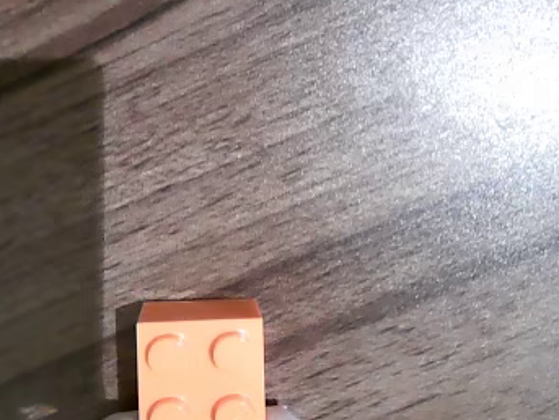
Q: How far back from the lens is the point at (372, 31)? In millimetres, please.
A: 92 mm
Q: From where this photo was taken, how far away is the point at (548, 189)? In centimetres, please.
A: 9.4 cm
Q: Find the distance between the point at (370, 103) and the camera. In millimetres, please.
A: 92 mm
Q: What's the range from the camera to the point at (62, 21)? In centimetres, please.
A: 8.9 cm
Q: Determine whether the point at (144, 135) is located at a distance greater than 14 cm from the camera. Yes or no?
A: no
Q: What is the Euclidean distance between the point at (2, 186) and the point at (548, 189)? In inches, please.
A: 3.4 in
